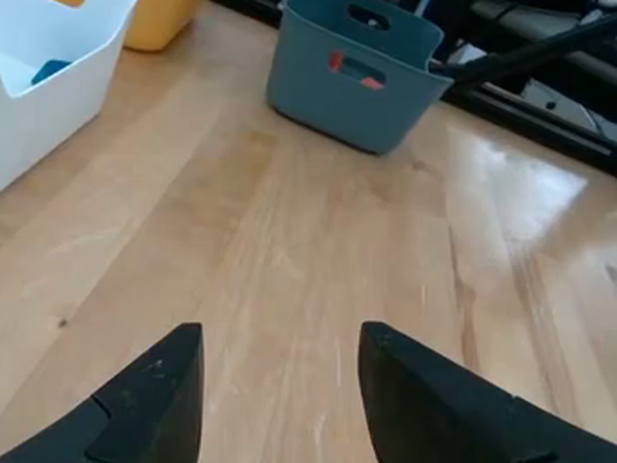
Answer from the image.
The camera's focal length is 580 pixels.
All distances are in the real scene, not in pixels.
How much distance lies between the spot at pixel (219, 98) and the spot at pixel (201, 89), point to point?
1.6 cm

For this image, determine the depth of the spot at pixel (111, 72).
34.5 cm

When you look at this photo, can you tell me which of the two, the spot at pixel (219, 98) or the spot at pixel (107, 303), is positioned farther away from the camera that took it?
the spot at pixel (219, 98)

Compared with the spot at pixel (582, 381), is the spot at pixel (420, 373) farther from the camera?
no

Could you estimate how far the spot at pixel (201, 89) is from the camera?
46.3 cm

